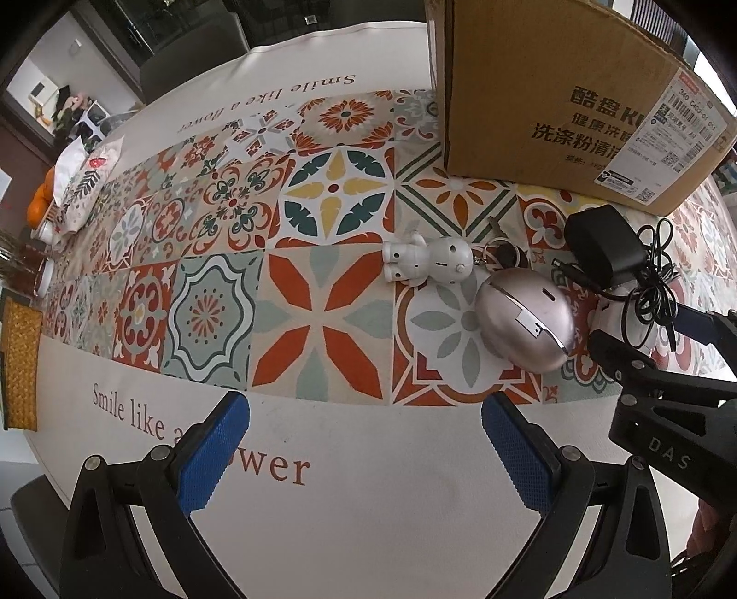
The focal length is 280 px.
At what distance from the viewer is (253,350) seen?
0.173 metres

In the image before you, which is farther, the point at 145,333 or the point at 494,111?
the point at 145,333

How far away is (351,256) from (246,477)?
0.162 meters

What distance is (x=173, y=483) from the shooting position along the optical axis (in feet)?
0.178

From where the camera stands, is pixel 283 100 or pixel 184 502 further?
pixel 283 100

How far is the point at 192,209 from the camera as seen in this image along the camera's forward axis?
22.2 cm

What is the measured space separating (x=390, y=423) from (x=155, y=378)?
0.191 meters

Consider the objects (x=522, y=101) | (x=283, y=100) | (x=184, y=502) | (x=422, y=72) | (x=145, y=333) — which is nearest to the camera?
(x=184, y=502)

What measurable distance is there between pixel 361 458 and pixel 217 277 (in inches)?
6.42

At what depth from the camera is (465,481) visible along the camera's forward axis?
0.132m

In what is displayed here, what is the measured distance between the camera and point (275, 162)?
217 millimetres

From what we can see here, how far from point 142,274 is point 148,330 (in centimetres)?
6.4

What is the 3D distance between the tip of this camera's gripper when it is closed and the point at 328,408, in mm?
39

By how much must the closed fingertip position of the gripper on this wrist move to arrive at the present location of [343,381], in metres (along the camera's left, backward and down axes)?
(0.012, -0.029, 0.004)

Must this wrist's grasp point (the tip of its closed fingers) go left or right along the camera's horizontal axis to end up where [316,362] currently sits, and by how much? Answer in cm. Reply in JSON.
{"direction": "left", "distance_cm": 2.9}

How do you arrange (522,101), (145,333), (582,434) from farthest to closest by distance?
(145,333)
(582,434)
(522,101)

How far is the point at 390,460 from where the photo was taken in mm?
143

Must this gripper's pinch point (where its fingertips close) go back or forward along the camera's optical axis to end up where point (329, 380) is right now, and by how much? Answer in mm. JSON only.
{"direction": "forward", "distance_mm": 30}

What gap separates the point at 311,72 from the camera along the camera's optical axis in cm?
26.4

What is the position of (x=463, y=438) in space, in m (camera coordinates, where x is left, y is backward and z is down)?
(-0.054, -0.140, 0.070)

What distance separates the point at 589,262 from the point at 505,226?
0.203 ft

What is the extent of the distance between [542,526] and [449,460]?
0.104 meters

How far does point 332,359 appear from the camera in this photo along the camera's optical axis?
163mm

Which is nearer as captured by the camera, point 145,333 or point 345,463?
point 345,463

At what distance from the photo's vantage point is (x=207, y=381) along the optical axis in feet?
0.569

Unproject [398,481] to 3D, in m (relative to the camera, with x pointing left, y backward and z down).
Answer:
(-0.019, -0.139, 0.095)

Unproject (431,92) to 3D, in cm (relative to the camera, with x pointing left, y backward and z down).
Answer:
(-6.7, -21.6, -22.2)
